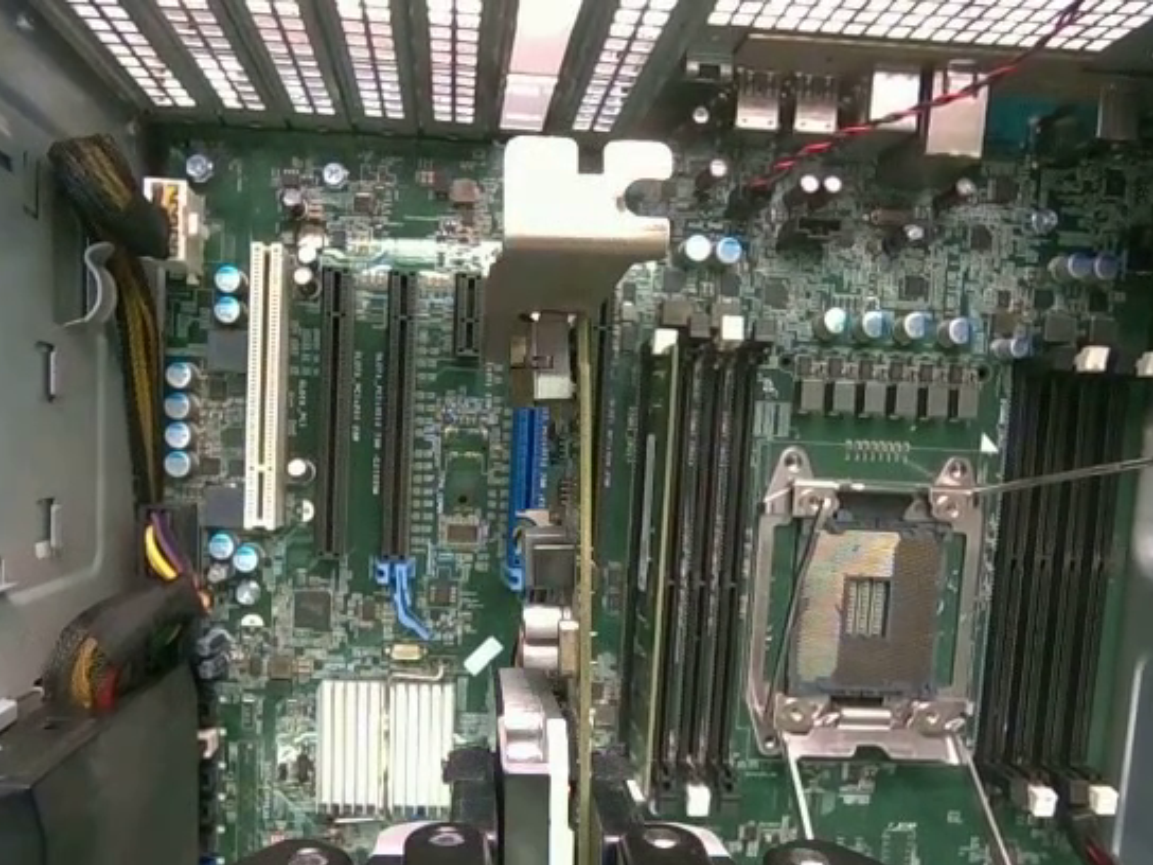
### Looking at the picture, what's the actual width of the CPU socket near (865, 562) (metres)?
About 0.077 m.

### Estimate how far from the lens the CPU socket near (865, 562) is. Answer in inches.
Looks like 10.8 in.

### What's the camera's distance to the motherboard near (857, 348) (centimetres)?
It's about 27.0 cm away.

